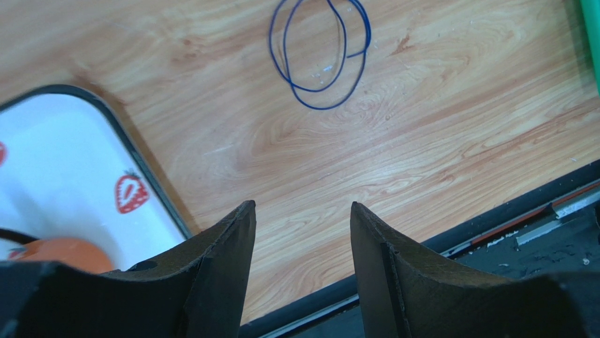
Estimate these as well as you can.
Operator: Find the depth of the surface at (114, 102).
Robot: 0.266 meters, roughly.
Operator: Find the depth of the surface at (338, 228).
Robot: 0.322 meters, roughly.
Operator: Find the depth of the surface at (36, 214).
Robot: 0.276 meters, roughly.
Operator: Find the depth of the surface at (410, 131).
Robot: 0.307 meters, roughly.
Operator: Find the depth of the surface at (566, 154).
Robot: 0.337 meters, roughly.
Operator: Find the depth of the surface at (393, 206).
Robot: 0.325 meters, roughly.
